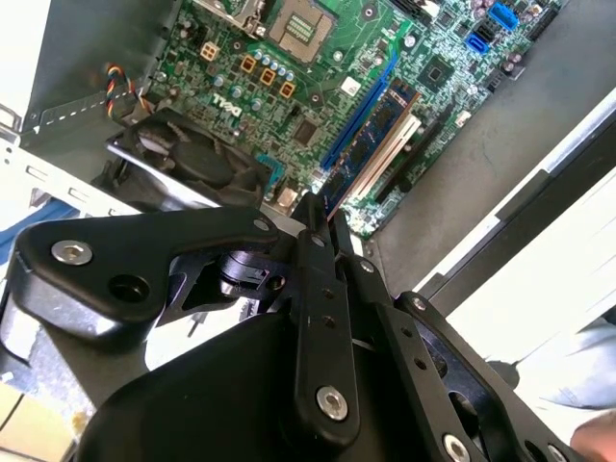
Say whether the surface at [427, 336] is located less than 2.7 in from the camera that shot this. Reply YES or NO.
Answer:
NO
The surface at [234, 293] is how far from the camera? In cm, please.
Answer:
11.2 cm
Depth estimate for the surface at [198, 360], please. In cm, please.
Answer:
6.9 cm
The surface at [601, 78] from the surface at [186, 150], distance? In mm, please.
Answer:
252 mm
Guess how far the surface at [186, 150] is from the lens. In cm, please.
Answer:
24.9 cm
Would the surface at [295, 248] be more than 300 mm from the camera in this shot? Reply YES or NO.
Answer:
NO
